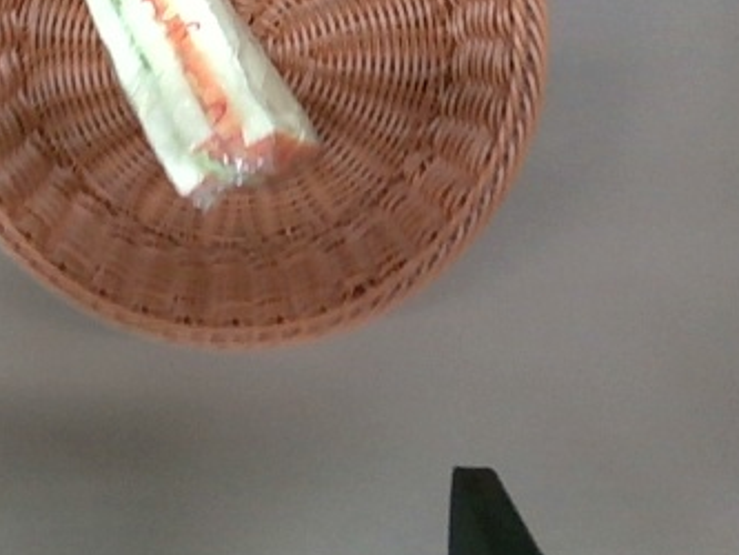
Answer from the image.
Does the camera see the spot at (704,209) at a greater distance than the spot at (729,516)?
No.
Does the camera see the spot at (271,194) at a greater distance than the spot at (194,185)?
Yes.
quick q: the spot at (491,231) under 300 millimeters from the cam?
No.
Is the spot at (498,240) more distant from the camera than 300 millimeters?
Yes.
